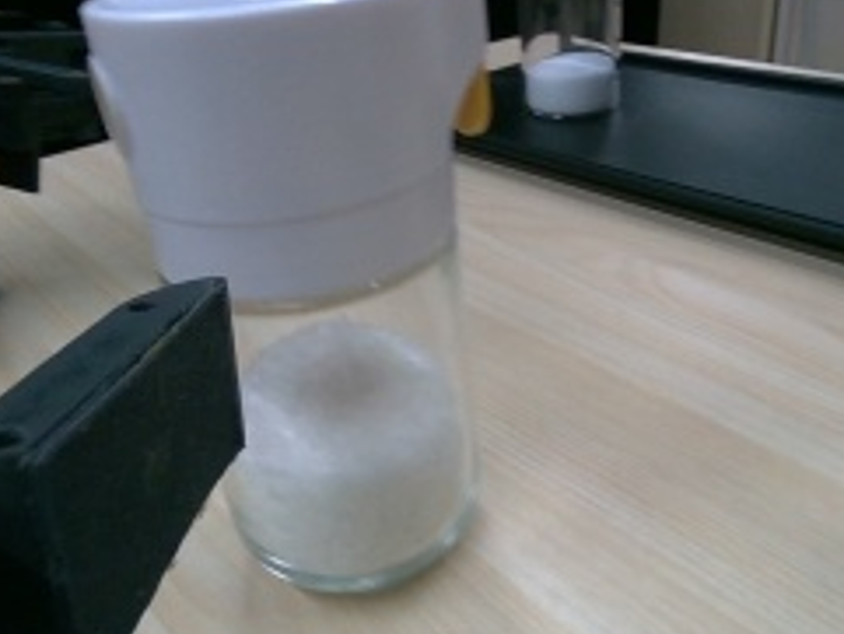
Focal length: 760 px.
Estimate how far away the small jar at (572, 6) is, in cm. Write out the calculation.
True size ≈ 5.7 cm
Edges: (519, 12), (620, 1)
Apparent size = sqrt((620 - 519)^2 + (12 - 1)^2) = 102 px
Depth = focal length * true size / apparent size = 760 * 5.7 / 102 = 42.5 cm
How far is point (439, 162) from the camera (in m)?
0.140
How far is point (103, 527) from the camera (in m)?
0.066
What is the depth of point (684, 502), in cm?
19.4
